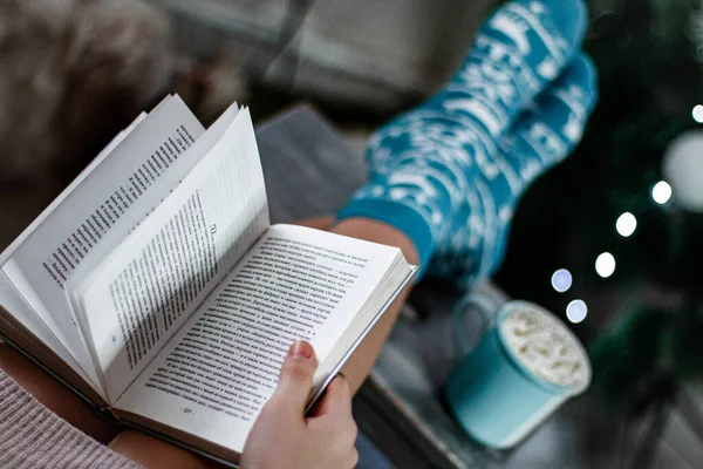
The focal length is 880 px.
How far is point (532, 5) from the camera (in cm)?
87.5
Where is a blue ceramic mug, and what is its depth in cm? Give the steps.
Location: (514, 372)
Edges: (473, 437), (552, 314)
Span in pixels = √((552 - 473)² + (437 - 314)²) = 146 px
Physical span ≈ 10.4 cm
Distance from the camera = focal length × physical span / span in pixels = 880 × 10.4 / 146 = 62.7 cm
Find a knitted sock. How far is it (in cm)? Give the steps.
Location: (514, 176)
Edges: (446, 277), (589, 61)
Span in pixels = √((589 - 446)² + (277 - 61)²) = 259 px
Physical span ≈ 24.4 cm
Distance from the camera = focal length × physical span / span in pixels = 880 × 24.4 / 259 = 82.9 cm
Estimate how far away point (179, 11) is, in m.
1.07
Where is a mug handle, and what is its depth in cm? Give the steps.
Location: (483, 311)
Edges: (457, 348), (486, 294)
Span in pixels = √((486 - 457)² + (348 - 294)²) = 61 px
Physical span ≈ 5.0 cm
Distance from the camera = focal length × physical span / span in pixels = 880 × 5.0 / 61 = 72.1 cm
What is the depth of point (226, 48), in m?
1.13
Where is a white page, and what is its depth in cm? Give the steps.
Location: (175, 256)
Edges: (100, 366), (252, 127)
Span in pixels = √((252 - 100)² + (366 - 127)²) = 283 px
Physical span ≈ 15.4 cm
Distance from the camera = focal length × physical span / span in pixels = 880 × 15.4 / 283 = 47.9 cm
